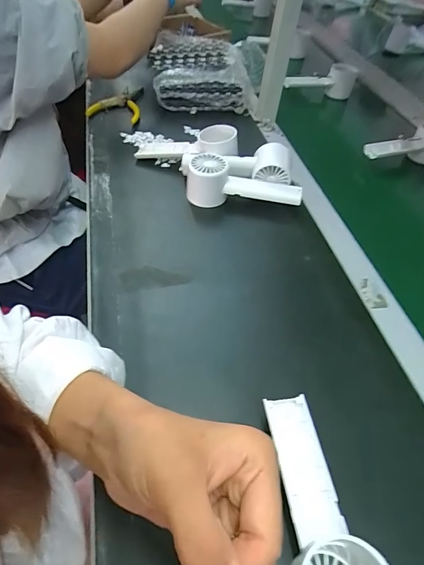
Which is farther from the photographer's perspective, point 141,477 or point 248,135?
point 248,135

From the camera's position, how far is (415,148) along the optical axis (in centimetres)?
64.1

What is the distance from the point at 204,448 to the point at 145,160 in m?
0.518

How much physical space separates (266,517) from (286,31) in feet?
2.270

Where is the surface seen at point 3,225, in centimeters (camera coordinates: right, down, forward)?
(-38.2, -10.4, 69.4)

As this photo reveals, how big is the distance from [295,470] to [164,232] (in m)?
0.326

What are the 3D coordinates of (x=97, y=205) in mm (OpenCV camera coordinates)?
(-158, -106, 522)

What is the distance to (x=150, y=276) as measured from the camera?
1.438 ft

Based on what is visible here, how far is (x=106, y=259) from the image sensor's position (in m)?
0.452

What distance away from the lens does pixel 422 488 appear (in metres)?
0.307

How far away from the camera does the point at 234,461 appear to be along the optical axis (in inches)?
6.85

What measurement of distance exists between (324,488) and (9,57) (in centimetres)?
62.8

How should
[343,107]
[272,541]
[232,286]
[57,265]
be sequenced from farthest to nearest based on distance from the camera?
[343,107], [57,265], [232,286], [272,541]

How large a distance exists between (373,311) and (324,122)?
24.48 inches

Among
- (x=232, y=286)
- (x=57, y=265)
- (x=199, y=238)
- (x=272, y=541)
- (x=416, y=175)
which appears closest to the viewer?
(x=272, y=541)

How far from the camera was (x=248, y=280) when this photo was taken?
1.475ft

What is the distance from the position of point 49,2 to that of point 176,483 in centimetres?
61.5

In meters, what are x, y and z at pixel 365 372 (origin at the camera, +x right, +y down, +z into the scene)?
(0.158, 0.093, 0.391)

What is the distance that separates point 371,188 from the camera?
0.713 m

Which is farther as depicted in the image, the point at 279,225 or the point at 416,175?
the point at 416,175

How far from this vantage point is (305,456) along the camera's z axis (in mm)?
293

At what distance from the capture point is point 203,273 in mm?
448

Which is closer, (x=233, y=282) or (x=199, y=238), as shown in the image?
(x=233, y=282)
